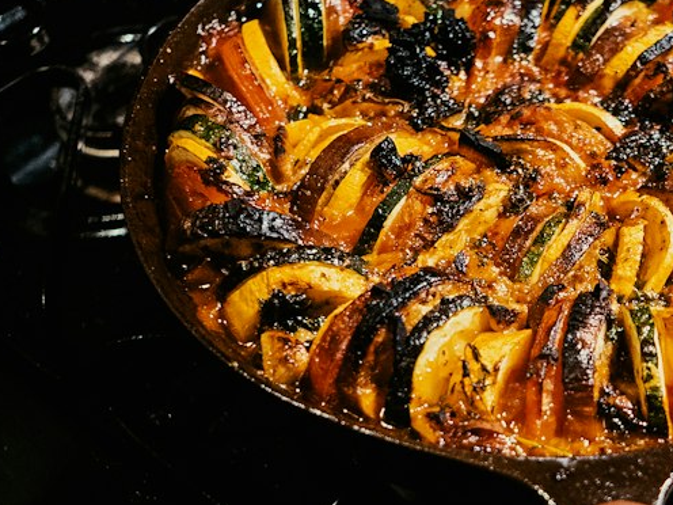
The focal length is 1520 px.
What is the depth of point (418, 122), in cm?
54.0
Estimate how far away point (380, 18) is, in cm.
56.1
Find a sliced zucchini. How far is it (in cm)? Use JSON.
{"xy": [292, 285], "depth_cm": 47.1}
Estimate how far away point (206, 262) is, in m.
0.49
